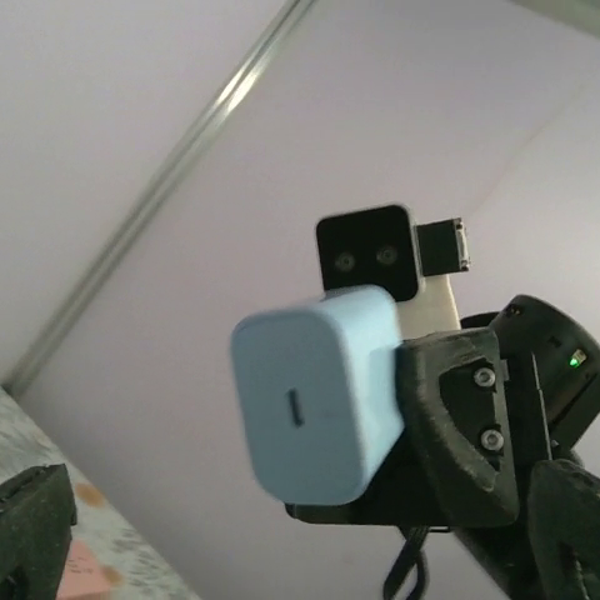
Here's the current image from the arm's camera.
The estimated width of the charger at pixel <313, 350> is 3.7 centimetres.
